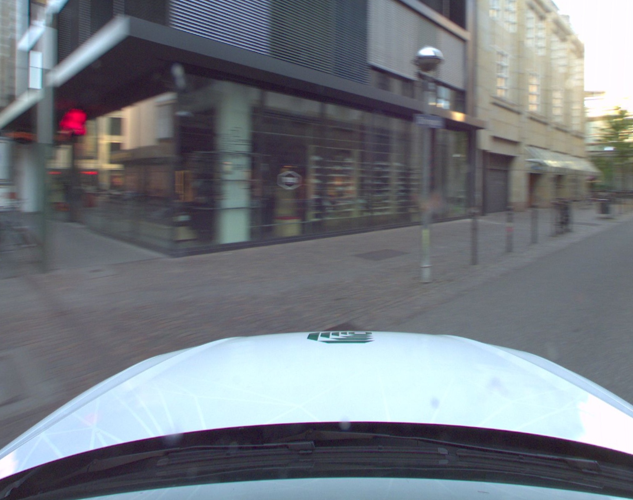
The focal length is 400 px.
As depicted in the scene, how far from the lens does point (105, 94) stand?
10.5 metres

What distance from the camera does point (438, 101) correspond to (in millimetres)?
14099

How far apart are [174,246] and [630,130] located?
39.3m

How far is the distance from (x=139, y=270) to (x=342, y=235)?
5398 mm

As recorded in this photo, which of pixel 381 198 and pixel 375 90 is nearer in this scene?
pixel 375 90

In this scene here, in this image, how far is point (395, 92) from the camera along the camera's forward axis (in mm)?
13519

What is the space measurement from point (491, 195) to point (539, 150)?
5380mm

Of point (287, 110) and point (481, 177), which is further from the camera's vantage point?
point (481, 177)

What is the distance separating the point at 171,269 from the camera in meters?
6.89

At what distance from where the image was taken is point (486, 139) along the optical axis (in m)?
17.4

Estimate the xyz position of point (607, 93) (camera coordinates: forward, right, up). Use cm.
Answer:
(4127, 3324, 1736)

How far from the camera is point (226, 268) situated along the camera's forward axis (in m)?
6.91

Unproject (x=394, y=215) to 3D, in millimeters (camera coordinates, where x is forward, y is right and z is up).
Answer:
(15406, 3098, 1374)

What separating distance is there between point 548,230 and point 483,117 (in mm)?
7038

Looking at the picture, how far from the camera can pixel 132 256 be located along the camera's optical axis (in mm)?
7884

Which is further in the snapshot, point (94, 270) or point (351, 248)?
point (351, 248)

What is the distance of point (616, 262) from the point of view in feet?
24.8

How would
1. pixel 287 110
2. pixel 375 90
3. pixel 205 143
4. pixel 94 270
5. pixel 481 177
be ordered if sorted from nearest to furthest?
pixel 94 270 < pixel 287 110 < pixel 375 90 < pixel 481 177 < pixel 205 143

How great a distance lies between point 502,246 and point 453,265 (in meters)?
2.67

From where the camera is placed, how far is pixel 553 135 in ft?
80.5

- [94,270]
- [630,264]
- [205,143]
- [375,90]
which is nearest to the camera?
[94,270]

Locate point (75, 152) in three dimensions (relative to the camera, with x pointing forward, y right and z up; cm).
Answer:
(1366, -832, 336)

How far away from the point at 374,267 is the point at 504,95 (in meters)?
16.9
